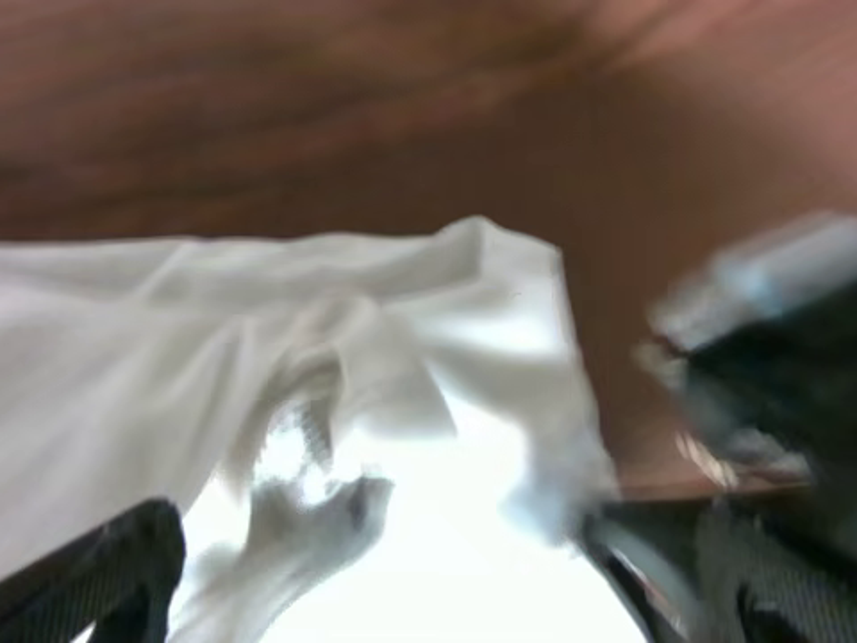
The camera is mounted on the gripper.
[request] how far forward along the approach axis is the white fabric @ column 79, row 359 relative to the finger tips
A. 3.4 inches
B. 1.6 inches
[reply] A.
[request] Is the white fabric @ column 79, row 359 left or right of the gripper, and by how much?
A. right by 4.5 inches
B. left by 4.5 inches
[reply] B.
